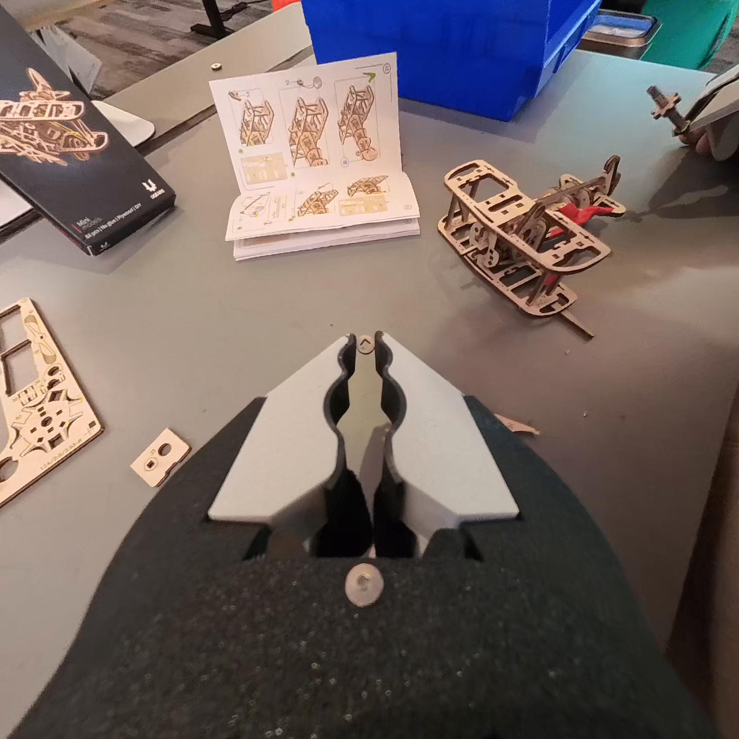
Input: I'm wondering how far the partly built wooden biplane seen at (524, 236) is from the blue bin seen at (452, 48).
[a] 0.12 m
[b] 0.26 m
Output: [b]
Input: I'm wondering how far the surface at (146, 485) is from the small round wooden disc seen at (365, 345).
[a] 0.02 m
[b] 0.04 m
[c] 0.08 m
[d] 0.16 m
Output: [d]
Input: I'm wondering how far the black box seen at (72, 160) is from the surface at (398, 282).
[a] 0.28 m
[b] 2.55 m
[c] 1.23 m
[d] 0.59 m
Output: [a]
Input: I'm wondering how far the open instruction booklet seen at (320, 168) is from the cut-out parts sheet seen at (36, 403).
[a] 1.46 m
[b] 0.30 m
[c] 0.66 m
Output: [b]
